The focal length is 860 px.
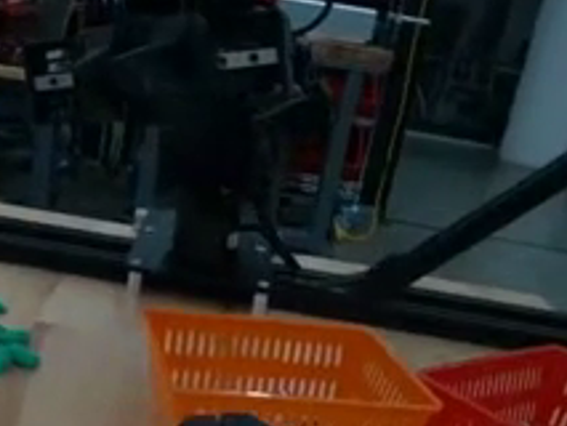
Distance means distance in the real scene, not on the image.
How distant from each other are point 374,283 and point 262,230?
0.358 ft

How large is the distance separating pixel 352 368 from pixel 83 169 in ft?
9.11

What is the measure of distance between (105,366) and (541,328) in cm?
40.5

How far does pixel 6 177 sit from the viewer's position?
2.71m

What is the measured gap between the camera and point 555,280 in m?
3.47

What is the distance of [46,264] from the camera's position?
0.72m

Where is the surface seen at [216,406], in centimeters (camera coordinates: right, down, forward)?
(-3.6, 10.2, 44.8)

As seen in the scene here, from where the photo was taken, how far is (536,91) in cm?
489.5

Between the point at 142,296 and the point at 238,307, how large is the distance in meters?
0.08

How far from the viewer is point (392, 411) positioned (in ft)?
1.49

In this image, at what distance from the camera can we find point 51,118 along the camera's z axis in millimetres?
595

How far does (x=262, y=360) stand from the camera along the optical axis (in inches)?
21.46

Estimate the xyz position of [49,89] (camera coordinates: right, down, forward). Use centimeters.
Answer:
(-15.8, -8.3, 57.6)

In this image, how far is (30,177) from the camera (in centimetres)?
283.5

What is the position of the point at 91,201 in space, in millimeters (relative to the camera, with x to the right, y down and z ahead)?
(-689, -42, 3050)

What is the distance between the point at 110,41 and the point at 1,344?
20.9cm

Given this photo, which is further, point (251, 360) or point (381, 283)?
point (381, 283)

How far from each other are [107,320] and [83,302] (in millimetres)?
40

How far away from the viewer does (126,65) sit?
1.659ft
